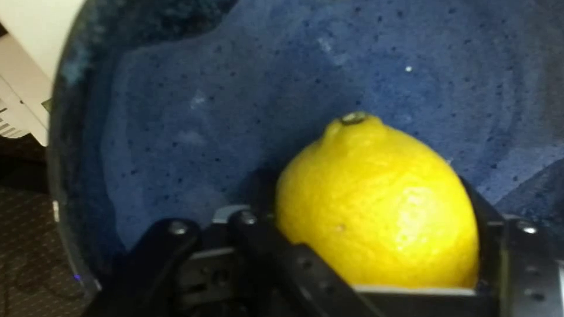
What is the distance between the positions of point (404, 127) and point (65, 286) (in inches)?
50.46

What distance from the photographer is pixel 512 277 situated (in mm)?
94

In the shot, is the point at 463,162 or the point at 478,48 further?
the point at 463,162

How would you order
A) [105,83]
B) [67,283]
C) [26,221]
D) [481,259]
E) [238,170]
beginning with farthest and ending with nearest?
[67,283] > [26,221] > [238,170] > [481,259] > [105,83]

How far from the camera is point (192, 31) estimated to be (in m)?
0.122

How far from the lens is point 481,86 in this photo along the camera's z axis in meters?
0.157

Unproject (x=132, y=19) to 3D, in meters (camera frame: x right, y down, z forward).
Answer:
(-0.033, -0.031, 0.095)

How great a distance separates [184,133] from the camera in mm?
141

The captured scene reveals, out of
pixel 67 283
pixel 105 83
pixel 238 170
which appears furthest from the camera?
pixel 67 283

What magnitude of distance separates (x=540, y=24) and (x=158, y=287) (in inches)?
5.70

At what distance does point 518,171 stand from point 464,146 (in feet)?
0.082

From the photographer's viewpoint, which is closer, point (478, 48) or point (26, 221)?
point (478, 48)

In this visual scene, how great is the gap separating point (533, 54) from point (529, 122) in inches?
1.07

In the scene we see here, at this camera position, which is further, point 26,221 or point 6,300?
point 6,300

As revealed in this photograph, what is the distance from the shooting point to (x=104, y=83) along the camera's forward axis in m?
0.101

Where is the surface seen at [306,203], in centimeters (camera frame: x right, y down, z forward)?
(0.7, 1.3, 13.0)

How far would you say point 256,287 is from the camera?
10.9cm

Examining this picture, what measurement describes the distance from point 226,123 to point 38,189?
0.982m

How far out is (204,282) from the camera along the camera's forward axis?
11.5cm

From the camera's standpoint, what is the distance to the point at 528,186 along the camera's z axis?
0.569 feet

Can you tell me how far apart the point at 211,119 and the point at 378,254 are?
6.9 centimetres

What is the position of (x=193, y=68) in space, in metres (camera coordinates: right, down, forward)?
(-0.027, -0.028, 0.130)

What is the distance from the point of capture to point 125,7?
0.087 m
